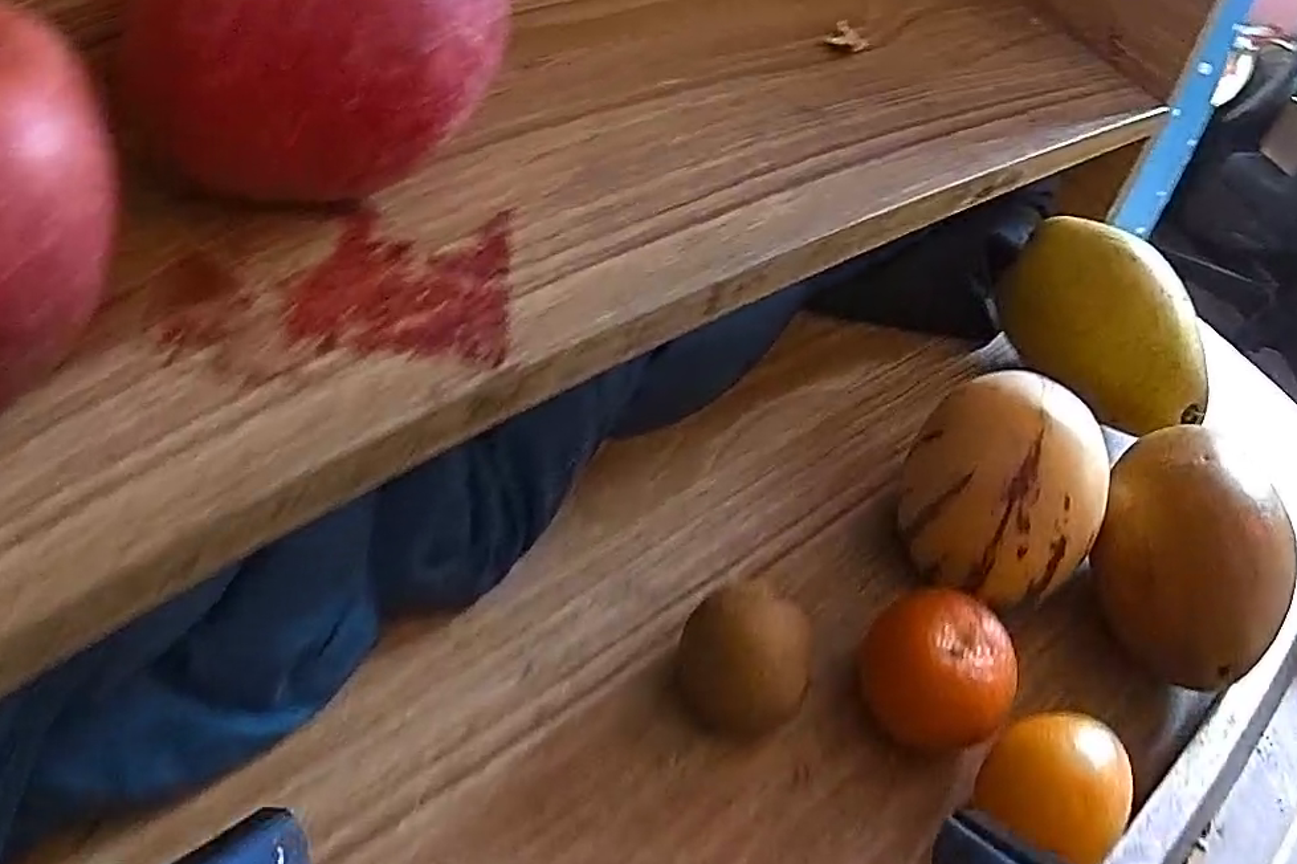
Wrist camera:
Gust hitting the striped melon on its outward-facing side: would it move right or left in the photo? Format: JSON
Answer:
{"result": "left"}
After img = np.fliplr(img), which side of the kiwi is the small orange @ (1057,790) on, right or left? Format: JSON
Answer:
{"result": "left"}
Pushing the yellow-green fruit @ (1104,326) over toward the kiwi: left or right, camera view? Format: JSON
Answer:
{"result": "left"}
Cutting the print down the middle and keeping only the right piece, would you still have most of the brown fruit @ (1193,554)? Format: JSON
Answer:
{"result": "yes"}
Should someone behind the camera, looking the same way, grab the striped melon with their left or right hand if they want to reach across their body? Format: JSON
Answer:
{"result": "left"}
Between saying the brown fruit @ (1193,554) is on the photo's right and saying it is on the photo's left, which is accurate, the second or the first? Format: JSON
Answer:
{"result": "the first"}
